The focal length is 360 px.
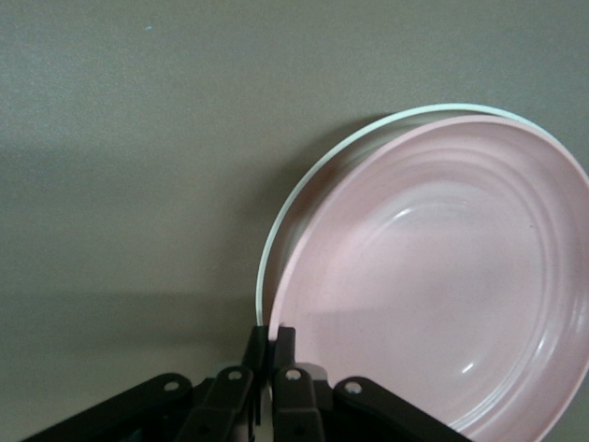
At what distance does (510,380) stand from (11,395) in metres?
0.29

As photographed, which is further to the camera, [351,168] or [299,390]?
[351,168]

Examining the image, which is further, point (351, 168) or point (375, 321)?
point (375, 321)

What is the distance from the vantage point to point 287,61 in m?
0.18

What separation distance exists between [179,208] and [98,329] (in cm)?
8.1

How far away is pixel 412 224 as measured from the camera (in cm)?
19.9

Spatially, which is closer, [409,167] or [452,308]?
[409,167]

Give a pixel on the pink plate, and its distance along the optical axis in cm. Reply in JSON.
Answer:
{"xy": [433, 286], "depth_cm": 20.9}

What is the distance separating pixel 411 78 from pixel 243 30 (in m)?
0.09

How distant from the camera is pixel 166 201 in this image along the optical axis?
18.6 cm

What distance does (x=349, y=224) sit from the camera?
187mm

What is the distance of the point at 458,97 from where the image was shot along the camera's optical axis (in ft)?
0.64

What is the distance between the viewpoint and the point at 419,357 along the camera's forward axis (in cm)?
21.2

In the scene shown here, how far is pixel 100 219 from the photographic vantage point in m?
0.18

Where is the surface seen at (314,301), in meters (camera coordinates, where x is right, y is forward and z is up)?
(0.010, 0.185, -0.041)

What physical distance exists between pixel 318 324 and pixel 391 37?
5.96 inches

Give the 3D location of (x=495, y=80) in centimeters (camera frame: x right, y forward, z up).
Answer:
(10.9, 19.5, 7.6)

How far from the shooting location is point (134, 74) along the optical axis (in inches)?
6.78
